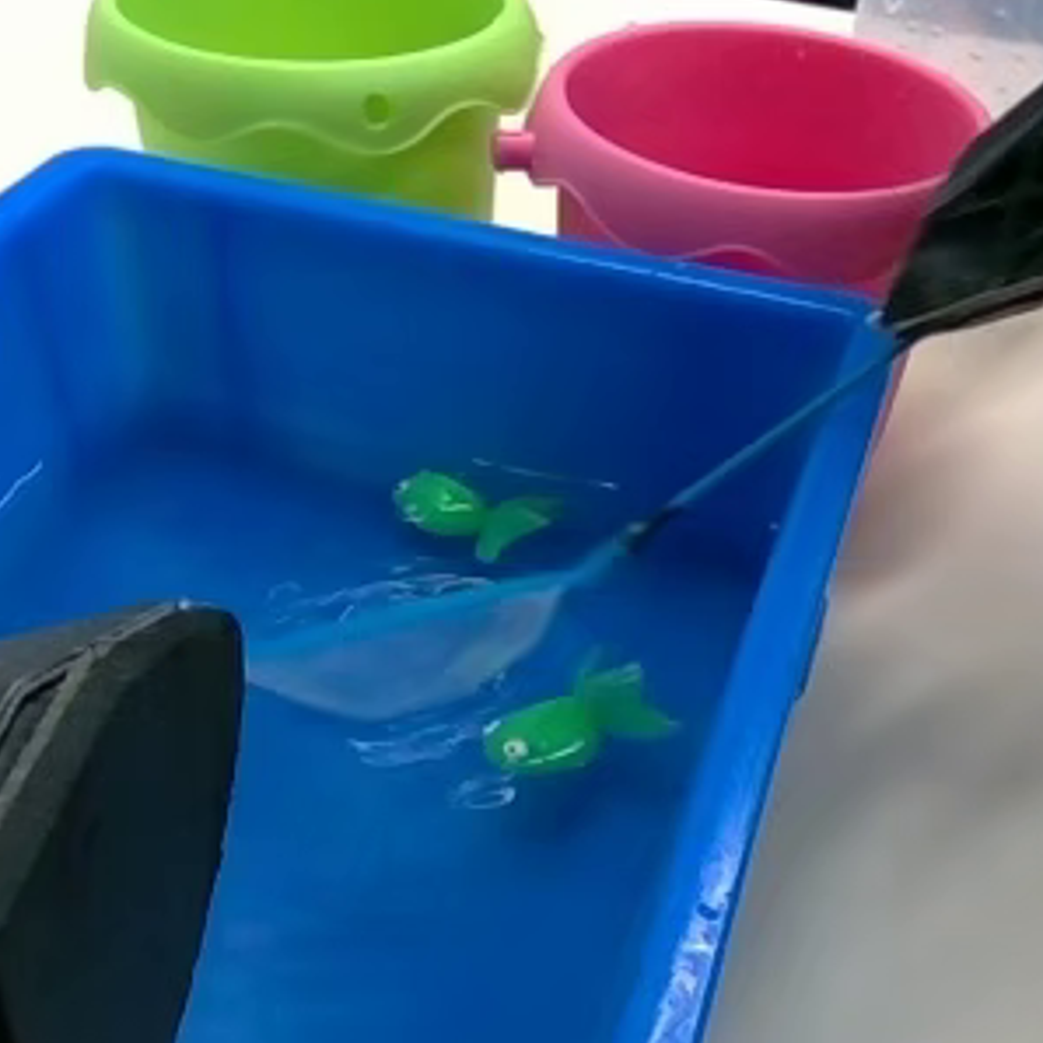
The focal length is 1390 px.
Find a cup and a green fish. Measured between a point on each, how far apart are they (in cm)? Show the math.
Cup: at (376, 85), depth ≈ 30.9 cm
Green fish: at (439, 505), depth ≈ 30.5 cm
Gap in the image plane ≈ 9.6 cm
Depth gap = 30.9 - 30.5 = 0.4 cm
Straight-line distance = sqrt(gap in the image plane^2 + depth gap^2) = sqrt(9.6^2 + 0.4^2) = 9.6 cm
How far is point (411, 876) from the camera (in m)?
0.232
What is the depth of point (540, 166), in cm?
30.5
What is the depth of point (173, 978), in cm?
8.2
